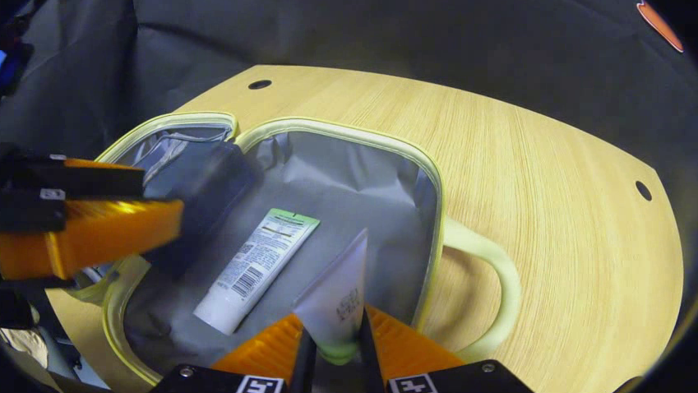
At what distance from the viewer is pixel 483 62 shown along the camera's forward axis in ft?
1.23

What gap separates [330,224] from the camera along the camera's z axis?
0.852 feet

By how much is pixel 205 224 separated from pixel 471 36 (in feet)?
1.65

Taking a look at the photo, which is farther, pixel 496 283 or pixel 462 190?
pixel 462 190

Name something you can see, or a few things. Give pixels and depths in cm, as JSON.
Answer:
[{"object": "white tube", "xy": [256, 270], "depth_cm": 21.7}, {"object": "pale squeezable tube", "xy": [334, 295], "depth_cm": 9.5}, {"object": "open grey-lined suitcase", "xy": [378, 221], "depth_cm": 26.2}]

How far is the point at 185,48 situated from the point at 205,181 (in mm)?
667

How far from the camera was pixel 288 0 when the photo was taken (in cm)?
38.3

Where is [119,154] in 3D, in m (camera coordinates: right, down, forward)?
(-0.324, -0.069, 0.263)

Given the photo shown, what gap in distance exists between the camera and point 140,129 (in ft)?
0.94

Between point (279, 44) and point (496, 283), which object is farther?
point (279, 44)

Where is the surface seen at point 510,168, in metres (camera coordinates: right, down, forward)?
(0.223, -0.042, 0.312)

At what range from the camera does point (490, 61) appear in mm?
362

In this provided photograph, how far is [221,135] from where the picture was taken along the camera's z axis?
28.3 centimetres

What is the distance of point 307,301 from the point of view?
0.09 m

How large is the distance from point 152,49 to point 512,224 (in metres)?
0.98

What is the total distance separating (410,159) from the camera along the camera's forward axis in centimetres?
24.2

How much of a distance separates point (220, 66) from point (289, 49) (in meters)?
0.25
